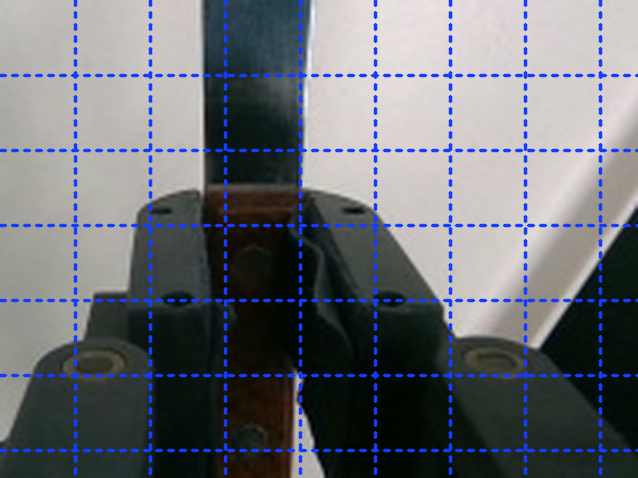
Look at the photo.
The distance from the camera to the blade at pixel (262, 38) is 9 cm.
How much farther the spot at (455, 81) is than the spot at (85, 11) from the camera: 4 cm.
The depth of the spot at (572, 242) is 19 cm.
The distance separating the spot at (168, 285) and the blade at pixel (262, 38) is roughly 3 cm.
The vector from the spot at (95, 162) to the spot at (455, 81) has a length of 8 cm.
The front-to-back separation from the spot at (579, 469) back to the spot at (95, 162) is 7 cm.
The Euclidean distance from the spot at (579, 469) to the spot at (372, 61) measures 11 cm.
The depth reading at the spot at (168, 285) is 8 cm.
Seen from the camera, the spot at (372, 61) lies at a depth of 16 cm.
